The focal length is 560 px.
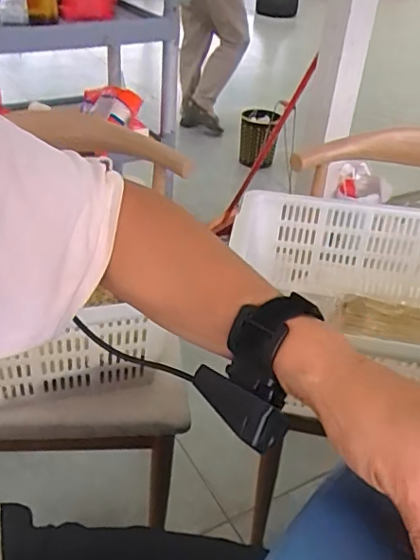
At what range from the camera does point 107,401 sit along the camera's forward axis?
0.808 meters

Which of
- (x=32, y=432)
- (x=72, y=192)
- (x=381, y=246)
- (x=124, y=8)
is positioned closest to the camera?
(x=72, y=192)

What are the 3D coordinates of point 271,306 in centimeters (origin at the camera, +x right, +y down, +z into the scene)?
(4.0, 1.7, 36.3)

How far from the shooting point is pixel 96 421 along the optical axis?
0.784 metres

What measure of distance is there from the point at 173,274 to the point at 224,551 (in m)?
0.341

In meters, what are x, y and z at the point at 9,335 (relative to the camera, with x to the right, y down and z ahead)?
(-0.142, 0.039, 0.388)

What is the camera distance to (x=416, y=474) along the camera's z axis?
11.81 inches

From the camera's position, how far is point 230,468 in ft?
3.985

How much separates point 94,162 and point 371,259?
741 millimetres

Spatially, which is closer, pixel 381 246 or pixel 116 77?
pixel 381 246

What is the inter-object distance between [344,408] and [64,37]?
5.115ft

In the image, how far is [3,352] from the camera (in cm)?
40.0

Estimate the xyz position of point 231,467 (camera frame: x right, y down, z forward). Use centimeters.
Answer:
(4.5, 40.8, 121.6)

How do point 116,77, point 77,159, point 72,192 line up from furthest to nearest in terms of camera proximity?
point 116,77, point 77,159, point 72,192

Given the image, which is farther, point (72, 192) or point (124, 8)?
point (124, 8)

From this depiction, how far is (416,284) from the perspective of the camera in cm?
106.8

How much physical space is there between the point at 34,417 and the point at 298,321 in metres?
0.546

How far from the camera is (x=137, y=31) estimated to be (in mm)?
1605

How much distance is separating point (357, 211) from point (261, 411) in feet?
2.309

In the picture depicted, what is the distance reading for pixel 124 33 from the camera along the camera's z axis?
157.8cm

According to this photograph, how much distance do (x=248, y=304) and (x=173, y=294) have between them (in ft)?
0.206

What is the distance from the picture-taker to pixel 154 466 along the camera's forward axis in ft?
2.836

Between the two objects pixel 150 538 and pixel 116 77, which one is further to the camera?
pixel 116 77
